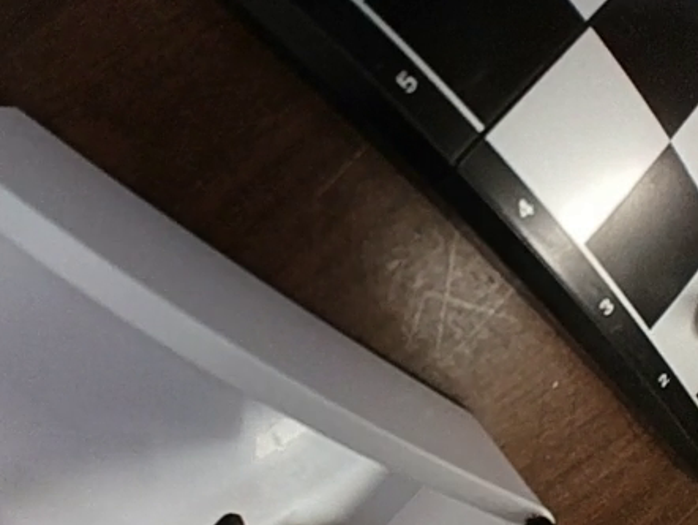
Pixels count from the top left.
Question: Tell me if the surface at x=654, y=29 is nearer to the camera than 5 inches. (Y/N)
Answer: Y

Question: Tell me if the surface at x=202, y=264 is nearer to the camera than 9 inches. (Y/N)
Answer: Y

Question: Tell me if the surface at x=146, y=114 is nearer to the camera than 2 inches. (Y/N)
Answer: N

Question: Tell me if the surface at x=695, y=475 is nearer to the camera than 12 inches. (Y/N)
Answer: Y

